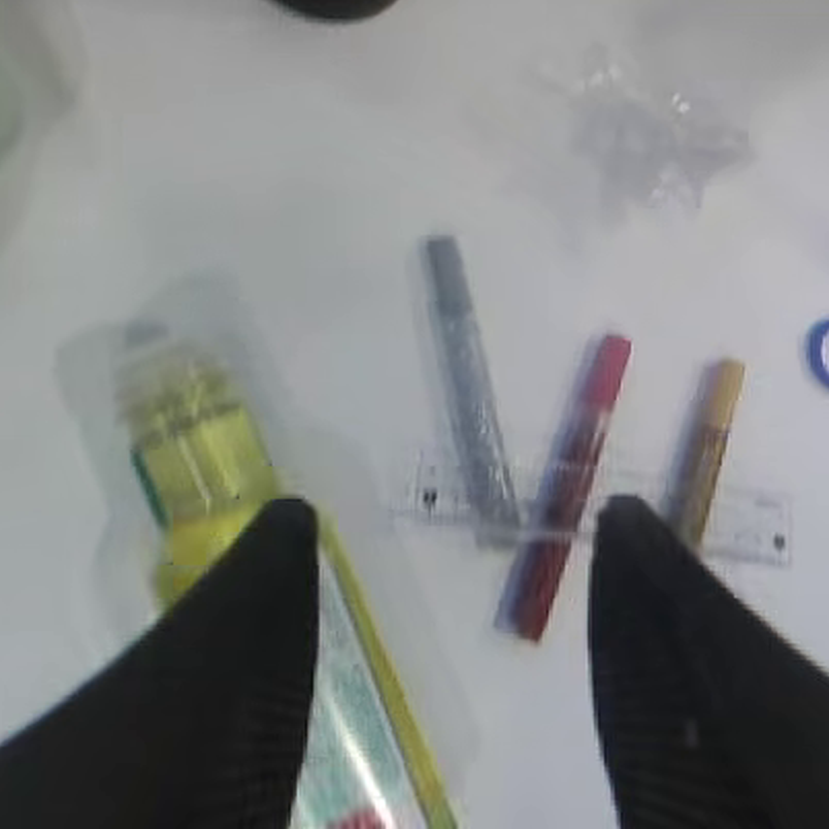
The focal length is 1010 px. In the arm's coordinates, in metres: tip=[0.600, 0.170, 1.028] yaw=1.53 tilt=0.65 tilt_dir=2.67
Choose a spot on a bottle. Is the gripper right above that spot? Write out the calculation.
Bottle: pixel (201, 460)
Where the gripper would land: (228, 535)
Offset right in the picture ≈ -0.014 m
Offset up in the picture ≈ 0.024 m
Picture right, in the arm's axes = (cos(yaw), sin(yaw)) = (cos(1.53), sin(1.53)) = (0.041, 0.999)
Picture up, in the arm's axes = (-sin(yaw), cos(yaw)) = (-0.999, 0.041)
Move = offset right × picture right + offset up × picture up = -0.014 × (0.041, 0.999) + 0.024 × (-0.999, 0.041) = (-0.025, -0.013) m
New position = tip + move = (0.600, 0.170) + (-0.025, -0.013) = (0.575, 0.157) m
Distance to move = √((-0.025)² + (-0.013)²) = 0.028 m
Lined up (within 0.02 m)? 0.028 ≥ 0.02, so no
